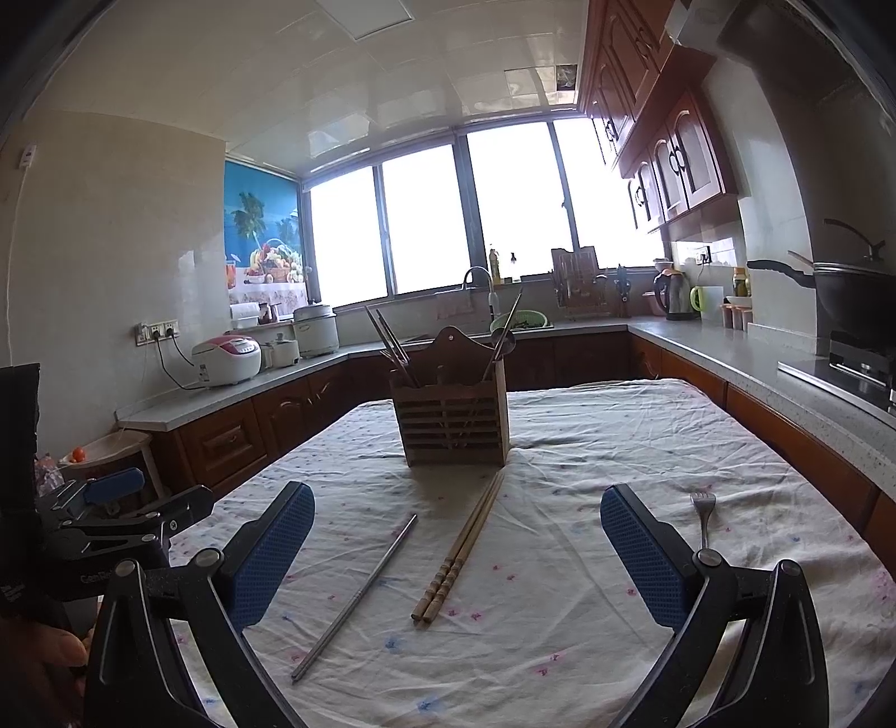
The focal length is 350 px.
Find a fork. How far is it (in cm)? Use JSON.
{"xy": [704, 502], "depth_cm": 25.6}
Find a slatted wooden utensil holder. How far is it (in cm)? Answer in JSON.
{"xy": [452, 420], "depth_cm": 45.1}
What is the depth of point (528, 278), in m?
2.01
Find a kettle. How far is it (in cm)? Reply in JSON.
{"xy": [670, 287], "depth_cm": 135.7}
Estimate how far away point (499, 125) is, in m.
1.92
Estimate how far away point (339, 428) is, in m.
0.70
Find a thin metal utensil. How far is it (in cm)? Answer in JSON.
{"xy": [328, 635], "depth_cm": 19.4}
